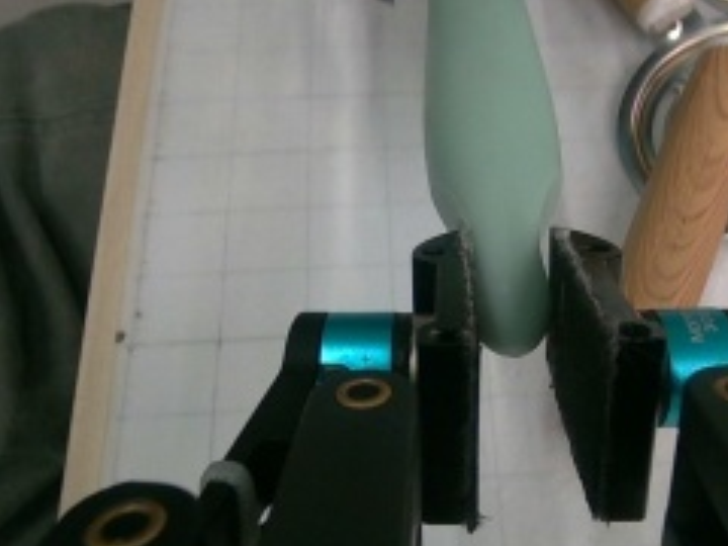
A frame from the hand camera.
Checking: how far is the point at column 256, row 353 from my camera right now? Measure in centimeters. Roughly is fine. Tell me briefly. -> About 18 centimetres.
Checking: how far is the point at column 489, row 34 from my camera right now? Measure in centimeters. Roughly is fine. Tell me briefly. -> About 11 centimetres.
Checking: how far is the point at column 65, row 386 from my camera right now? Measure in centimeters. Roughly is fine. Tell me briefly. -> About 28 centimetres.
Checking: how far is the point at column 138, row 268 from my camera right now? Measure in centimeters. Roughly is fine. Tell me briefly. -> About 19 centimetres.
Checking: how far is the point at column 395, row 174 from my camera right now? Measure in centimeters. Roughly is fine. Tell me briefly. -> About 20 centimetres.
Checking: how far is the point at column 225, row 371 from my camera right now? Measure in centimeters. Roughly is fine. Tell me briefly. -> About 18 centimetres.
